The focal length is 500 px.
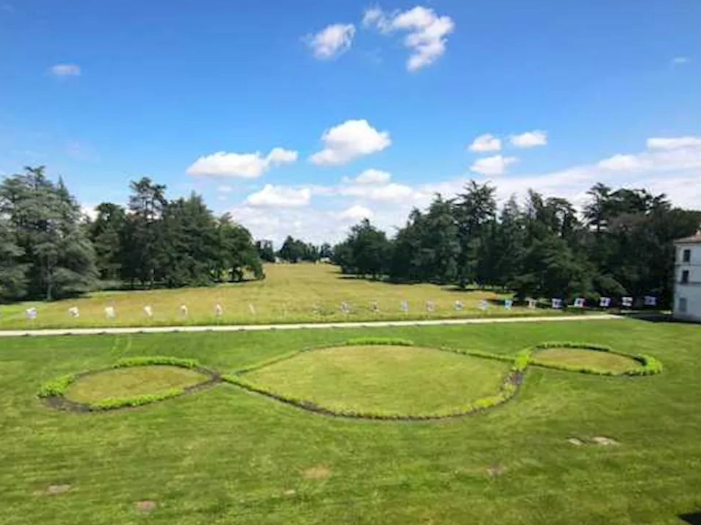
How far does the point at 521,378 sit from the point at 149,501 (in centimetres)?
1410

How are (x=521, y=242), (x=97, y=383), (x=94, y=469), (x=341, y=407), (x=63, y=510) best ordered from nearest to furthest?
(x=63, y=510), (x=94, y=469), (x=341, y=407), (x=97, y=383), (x=521, y=242)

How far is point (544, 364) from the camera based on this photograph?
2087cm

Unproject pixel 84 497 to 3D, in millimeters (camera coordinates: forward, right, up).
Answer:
(9614, -5270, -4671)

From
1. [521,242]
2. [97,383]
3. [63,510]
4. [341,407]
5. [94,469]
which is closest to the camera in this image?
[63,510]

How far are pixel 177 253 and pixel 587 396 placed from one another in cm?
6125

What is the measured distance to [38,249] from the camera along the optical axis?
157 feet

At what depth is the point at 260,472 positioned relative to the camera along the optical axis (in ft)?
35.1

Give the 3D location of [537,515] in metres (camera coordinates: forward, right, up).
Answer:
(8.88, 3.45, -4.69)

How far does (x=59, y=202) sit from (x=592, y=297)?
168 feet

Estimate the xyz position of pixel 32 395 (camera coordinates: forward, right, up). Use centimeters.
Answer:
(1629, -1053, -443)

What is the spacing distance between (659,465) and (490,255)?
66.7m

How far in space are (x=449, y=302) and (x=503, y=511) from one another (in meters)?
43.4

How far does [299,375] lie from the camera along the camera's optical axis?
753 inches

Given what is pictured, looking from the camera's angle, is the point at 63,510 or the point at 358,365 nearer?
the point at 63,510

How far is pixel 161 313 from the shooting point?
3807cm

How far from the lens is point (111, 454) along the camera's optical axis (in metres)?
11.7

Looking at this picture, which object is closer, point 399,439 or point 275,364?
point 399,439

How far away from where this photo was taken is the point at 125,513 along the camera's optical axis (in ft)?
29.5

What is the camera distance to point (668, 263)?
4203 cm

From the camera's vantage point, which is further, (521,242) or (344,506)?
(521,242)

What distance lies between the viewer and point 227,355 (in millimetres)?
22265

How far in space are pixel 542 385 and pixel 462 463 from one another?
8214mm
